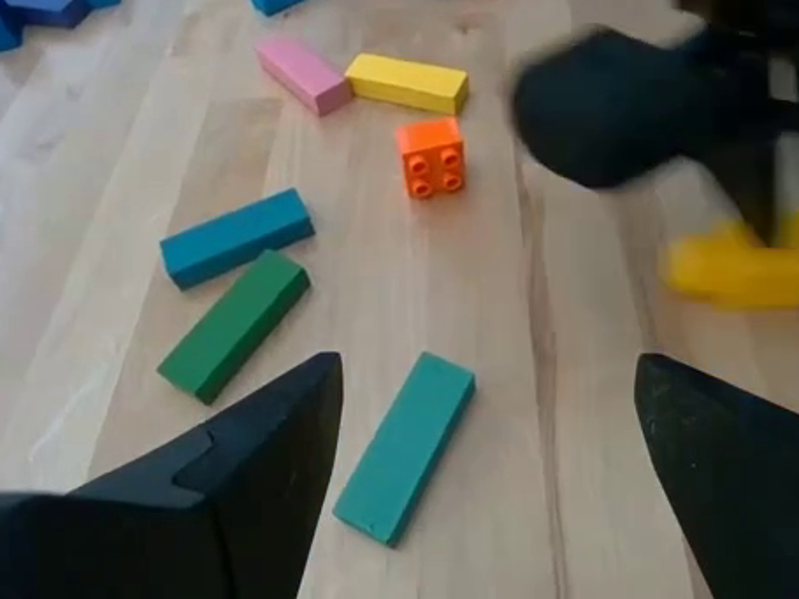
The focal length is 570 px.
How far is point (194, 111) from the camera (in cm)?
35.6
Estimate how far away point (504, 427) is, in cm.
23.0
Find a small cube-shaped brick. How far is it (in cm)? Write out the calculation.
Pixel: (432, 144)
Endpoints: (426, 121), (439, 190)
Size in the image = √((439 - 426)² + (190 - 121)²) = 70 px
Real size ≈ 3.5 cm
Depth = focal length · real size / size in the image = 570 · 3.5 / 70 = 28.5 cm
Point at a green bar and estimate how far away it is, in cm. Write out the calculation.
Pixel: (202, 364)
Endpoints: (180, 389), (291, 260)
Size in the image = √((291 - 180)² + (389 - 260)²) = 170 px
Real size ≈ 7.4 cm
Depth = focal length · real size / size in the image = 570 · 7.4 / 170 = 24.8 cm
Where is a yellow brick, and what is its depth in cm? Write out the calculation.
Pixel: (388, 79)
Endpoints: (346, 72), (465, 94)
Size in the image = √((465 - 346)² + (94 - 72)²) = 121 px
Real size ≈ 7.5 cm
Depth = focal length · real size / size in the image = 570 · 7.5 / 121 = 35.3 cm
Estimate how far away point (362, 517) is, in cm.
20.3
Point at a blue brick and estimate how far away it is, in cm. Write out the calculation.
Pixel: (267, 223)
Endpoints: (166, 268), (305, 209)
Size in the image = √((305 - 166)² + (268 - 209)²) = 151 px
Real size ≈ 7.2 cm
Depth = focal length · real size / size in the image = 570 · 7.2 / 151 = 27.2 cm
